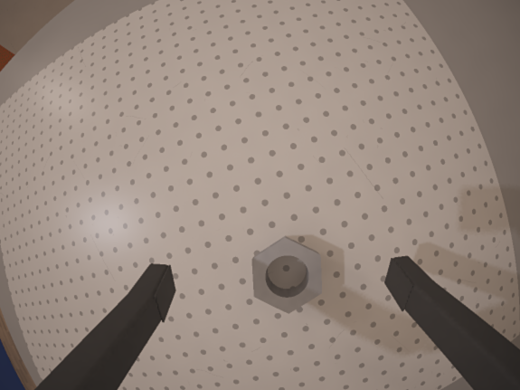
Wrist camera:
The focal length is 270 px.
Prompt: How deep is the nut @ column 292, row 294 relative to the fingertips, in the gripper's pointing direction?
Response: About 0.019 m

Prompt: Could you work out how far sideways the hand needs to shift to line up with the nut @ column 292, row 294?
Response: 0.007 m to the right

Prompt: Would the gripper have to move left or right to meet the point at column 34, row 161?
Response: Left

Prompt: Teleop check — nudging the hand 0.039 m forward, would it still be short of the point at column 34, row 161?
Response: Yep

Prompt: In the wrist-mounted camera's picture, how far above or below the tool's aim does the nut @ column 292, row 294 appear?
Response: 0.024 m down

